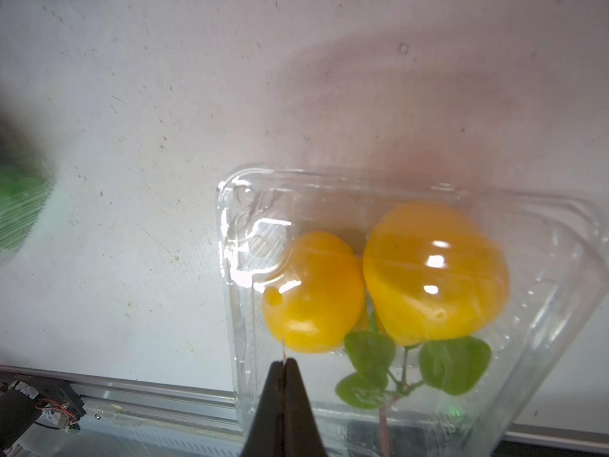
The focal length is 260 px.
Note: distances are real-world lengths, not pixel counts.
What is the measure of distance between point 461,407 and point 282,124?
9.92 inches

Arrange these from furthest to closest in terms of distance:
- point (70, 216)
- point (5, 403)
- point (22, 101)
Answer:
point (5, 403) > point (70, 216) > point (22, 101)

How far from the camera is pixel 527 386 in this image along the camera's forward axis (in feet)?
0.640

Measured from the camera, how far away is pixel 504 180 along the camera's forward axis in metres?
0.137

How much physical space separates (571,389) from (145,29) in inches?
13.58

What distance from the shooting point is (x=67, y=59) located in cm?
15.2

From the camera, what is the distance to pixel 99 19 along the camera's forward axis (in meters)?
0.139

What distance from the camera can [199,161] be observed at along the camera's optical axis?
0.165 metres

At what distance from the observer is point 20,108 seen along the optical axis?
0.174 m

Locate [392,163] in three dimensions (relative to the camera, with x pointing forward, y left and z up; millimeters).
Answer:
(144, -48, 33)

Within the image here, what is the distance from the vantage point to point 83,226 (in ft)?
0.700

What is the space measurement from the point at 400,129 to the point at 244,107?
0.087 meters

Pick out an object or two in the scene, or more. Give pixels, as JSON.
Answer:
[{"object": "yellow-fruit box", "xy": [249, 221]}]

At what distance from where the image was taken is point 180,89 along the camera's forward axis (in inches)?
5.81

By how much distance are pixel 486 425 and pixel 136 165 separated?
346mm

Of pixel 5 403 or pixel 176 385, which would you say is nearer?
pixel 176 385

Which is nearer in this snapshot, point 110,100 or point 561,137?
point 561,137

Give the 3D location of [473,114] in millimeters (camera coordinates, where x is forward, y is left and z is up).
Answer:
(128, -80, 51)
